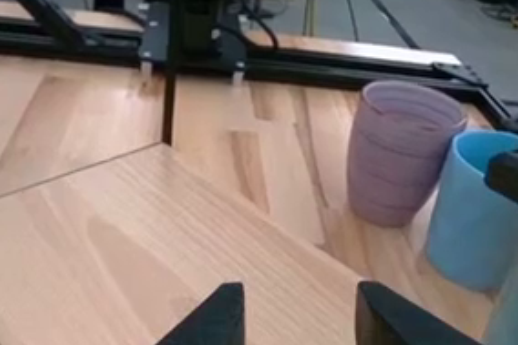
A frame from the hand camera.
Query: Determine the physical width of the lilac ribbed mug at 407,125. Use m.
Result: About 0.075 m, judging by the image.
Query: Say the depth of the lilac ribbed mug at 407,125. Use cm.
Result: That's 45.0 cm.
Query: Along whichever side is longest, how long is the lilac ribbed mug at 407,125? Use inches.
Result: I'd say 4.7 in.
